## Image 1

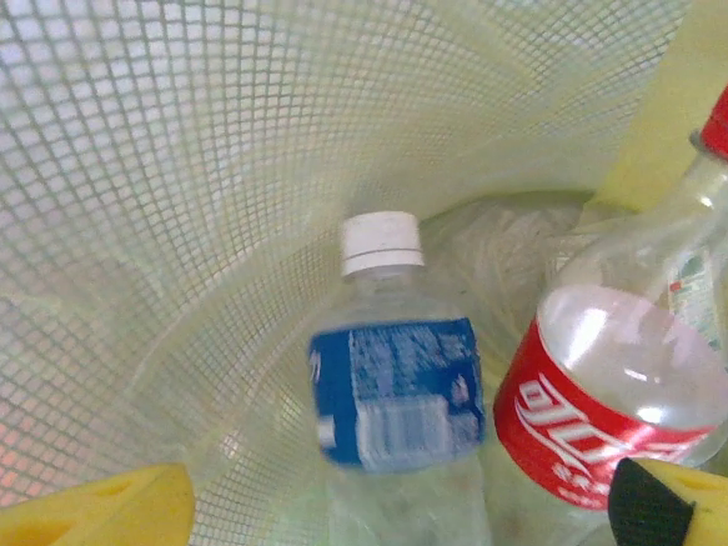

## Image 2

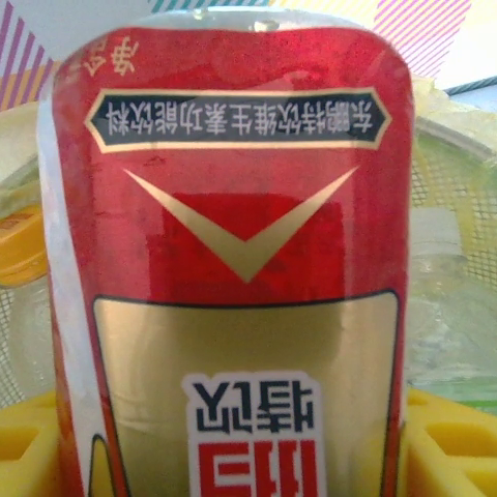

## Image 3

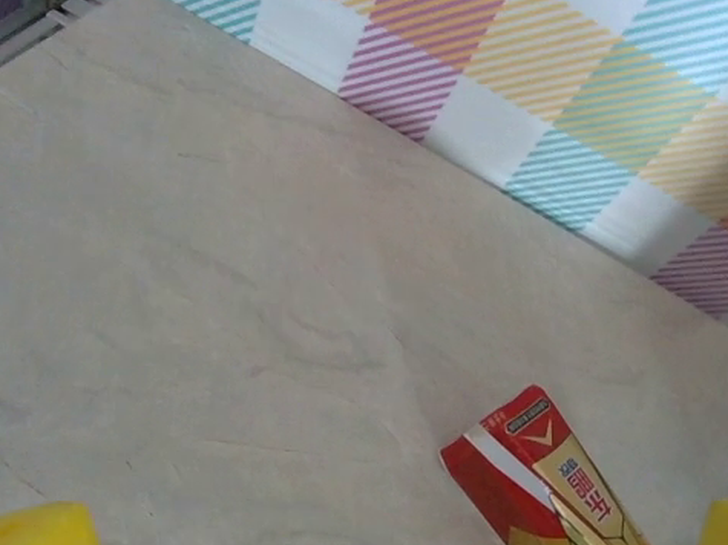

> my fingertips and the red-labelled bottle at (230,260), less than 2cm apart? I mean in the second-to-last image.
Nope.
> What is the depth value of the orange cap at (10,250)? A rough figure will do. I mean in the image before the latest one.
Looks like 14cm.
